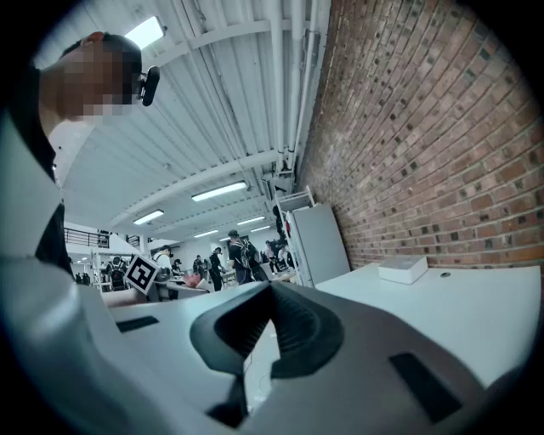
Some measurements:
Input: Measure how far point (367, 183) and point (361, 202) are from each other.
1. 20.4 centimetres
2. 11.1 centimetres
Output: 1.
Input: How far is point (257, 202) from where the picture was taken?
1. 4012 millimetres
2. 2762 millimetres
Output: 1.
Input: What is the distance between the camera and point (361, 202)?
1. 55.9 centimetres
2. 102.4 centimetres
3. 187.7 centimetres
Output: 2.
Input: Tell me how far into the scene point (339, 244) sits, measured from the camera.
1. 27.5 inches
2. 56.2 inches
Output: 2.
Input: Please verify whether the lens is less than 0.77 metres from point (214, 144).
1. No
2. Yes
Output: 1.
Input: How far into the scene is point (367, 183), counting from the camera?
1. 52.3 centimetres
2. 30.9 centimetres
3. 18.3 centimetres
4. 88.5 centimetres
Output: 4.
